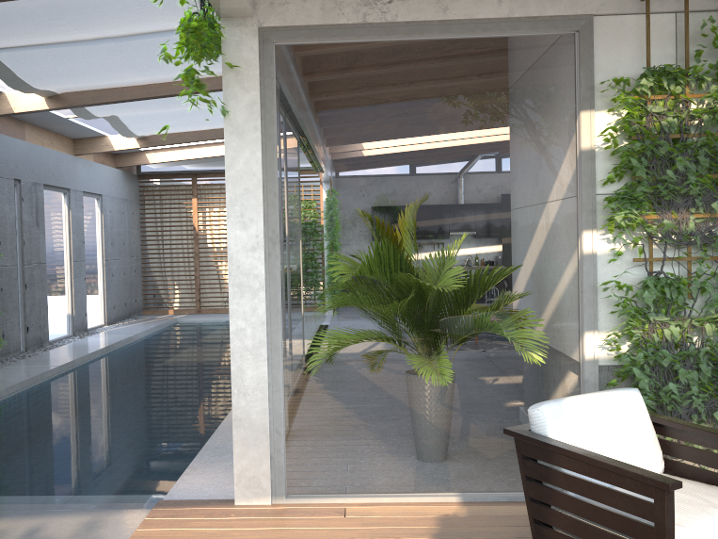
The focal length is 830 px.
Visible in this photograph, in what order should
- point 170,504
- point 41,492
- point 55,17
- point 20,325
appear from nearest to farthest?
point 170,504, point 41,492, point 55,17, point 20,325

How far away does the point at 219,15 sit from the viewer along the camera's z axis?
14.8ft

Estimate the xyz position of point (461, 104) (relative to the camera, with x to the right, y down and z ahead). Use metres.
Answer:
(0.56, -0.91, 4.64)

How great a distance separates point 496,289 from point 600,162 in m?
0.89

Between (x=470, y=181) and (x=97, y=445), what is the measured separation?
12.3 ft

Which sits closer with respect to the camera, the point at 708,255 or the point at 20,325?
the point at 708,255

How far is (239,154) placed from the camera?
459cm

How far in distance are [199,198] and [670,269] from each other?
47.7ft

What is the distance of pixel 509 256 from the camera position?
4.67 metres

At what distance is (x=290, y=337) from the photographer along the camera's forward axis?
468 cm

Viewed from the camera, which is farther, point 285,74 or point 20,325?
point 20,325

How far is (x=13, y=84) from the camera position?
9001 mm

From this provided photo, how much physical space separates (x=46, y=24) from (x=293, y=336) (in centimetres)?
401

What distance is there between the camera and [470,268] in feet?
15.3

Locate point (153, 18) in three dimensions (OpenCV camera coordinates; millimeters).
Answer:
(-1762, -2154, 7095)

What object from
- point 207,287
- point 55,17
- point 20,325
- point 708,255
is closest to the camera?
point 708,255

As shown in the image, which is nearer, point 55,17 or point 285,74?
point 285,74

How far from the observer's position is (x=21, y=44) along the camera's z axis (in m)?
8.03

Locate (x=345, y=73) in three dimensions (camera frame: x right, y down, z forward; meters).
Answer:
(-0.07, -1.08, 4.64)

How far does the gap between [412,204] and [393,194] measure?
0.39 ft

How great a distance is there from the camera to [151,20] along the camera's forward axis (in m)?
7.14

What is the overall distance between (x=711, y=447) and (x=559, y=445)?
0.78 meters

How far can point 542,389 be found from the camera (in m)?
4.69
